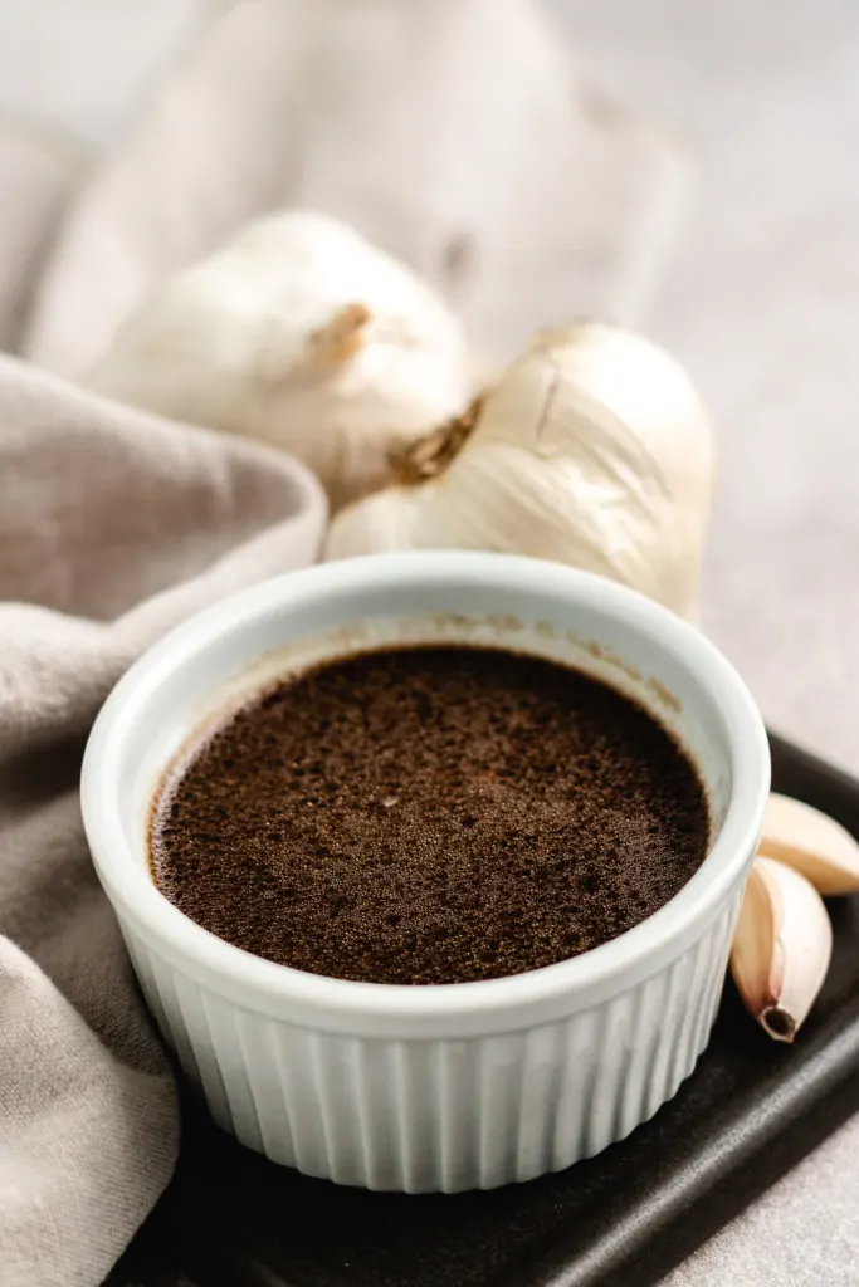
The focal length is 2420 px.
Q: The ramekin rim or the garlic clove at x=780, y=948: which one is farther away from the camera?
(1) the ramekin rim
(2) the garlic clove
A: 2
Q: Judge whether the garlic bulb at x=561, y=469 lies more than 20 centimeters away from the camera.
(1) Yes
(2) No
A: 1
Q: For point x=811, y=590 and point x=343, y=606, which is farther from the camera?
(1) point x=811, y=590
(2) point x=343, y=606
A: 1
Q: Does the balsamic vinaigrette lie beyond 82 centimeters of the camera?
(1) Yes
(2) No
A: 2
Q: At what distance from the camera does the white ramekin appear?
(1) 126.7 centimeters
(2) 28.9 centimeters
(3) 60.5 centimeters
A: 2
Q: what is distance of point x=94, y=793 to the camera
(1) 8.9 centimeters
(2) 4.7 centimeters
(3) 31.7 centimeters
(4) 16.8 centimeters
A: 3
Q: Estimate how far from the lens point x=16, y=657 is.
(1) 55.0 centimeters
(2) 13.4 centimeters
(3) 34.4 centimeters
(4) 21.5 centimeters
A: 3
